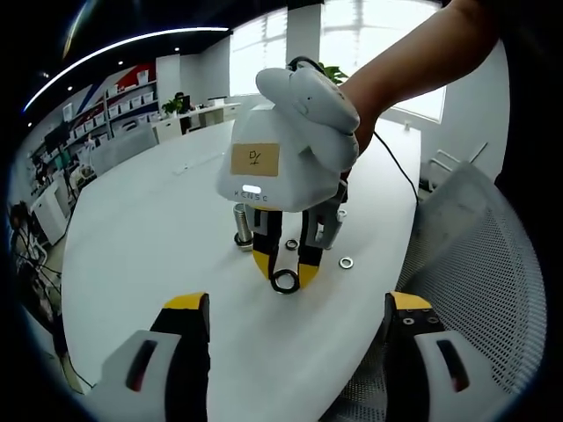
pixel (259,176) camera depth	83 millimetres
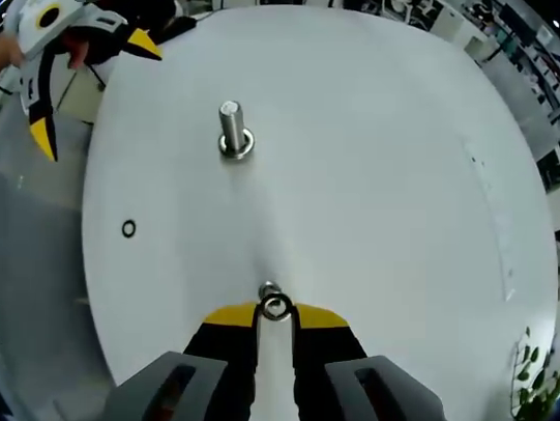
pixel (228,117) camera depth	158 millimetres
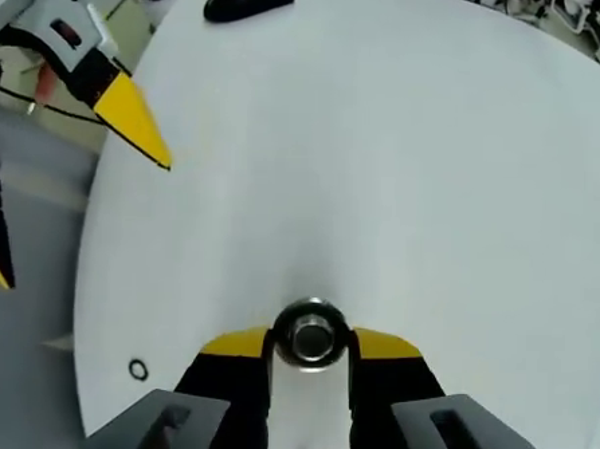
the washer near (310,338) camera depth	125 millimetres
